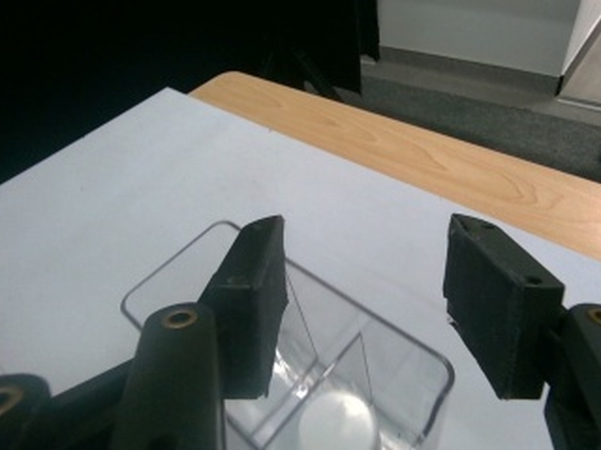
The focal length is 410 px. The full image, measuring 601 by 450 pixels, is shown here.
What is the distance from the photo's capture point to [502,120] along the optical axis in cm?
143.7

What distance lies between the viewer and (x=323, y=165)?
371mm

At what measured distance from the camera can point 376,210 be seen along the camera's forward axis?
0.32m

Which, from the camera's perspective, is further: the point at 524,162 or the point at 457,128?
the point at 457,128

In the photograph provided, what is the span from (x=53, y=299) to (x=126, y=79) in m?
0.78

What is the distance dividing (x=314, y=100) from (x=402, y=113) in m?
1.18

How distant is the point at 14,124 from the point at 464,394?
36.69 inches

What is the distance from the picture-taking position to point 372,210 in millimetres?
324

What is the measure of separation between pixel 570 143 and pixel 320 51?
0.89 meters

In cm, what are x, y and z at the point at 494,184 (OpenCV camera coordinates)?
(17.0, -3.5, 34.5)

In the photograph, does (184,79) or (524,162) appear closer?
(524,162)

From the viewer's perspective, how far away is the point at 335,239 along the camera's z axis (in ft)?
1.02

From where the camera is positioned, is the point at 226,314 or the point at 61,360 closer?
the point at 226,314

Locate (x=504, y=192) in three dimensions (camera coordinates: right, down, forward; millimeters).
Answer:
(175, -28, 337)

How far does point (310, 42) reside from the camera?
49.86 inches

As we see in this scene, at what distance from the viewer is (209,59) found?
43.76 inches

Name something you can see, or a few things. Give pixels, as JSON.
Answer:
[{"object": "container", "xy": [216, 255]}]

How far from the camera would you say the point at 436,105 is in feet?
5.15
